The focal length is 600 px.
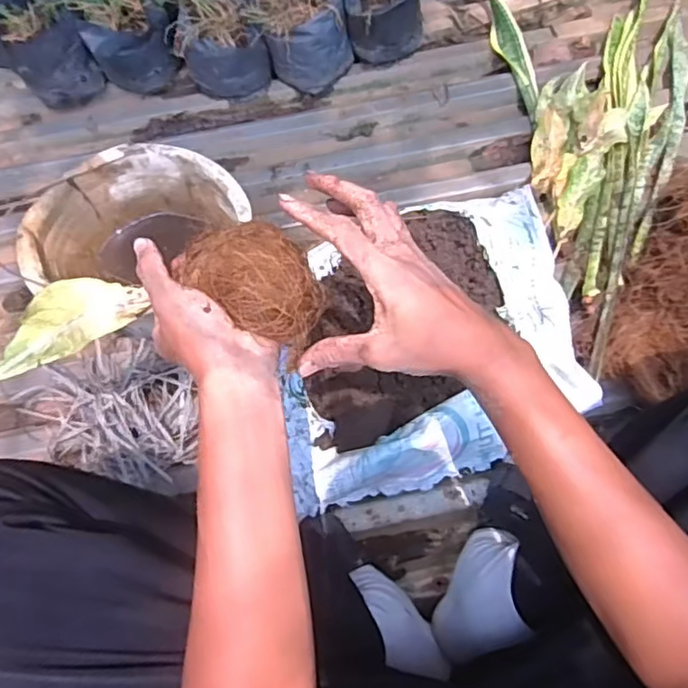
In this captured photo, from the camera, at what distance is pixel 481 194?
0.827 metres

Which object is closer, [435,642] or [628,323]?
[435,642]

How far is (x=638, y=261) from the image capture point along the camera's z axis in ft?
2.475

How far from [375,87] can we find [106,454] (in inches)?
25.93

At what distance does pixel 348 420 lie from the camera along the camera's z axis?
26.77 inches

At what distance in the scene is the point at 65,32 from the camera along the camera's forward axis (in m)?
0.855

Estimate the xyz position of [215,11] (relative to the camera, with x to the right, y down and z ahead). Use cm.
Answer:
(-18.7, -48.9, 83.6)

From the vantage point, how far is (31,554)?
403 mm

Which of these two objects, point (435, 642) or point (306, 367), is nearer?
point (306, 367)

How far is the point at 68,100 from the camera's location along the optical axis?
36.71 inches

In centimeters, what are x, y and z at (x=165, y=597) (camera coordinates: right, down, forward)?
(-11.7, 16.4, 42.6)

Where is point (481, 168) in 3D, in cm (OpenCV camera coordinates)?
(20.8, -26.6, 86.5)

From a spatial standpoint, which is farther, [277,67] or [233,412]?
[277,67]

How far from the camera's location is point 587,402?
683 millimetres

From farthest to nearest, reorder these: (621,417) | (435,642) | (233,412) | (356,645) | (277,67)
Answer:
(277,67) → (621,417) → (435,642) → (356,645) → (233,412)

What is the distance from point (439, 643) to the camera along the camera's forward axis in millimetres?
617

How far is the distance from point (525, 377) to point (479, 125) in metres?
0.605

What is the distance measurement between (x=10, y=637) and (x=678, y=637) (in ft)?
1.281

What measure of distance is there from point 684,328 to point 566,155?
290 mm

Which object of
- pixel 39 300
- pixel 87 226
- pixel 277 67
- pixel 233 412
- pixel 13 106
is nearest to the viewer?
pixel 233 412

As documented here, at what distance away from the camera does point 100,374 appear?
31.22 inches

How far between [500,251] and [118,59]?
2.073ft

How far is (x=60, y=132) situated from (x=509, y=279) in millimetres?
731
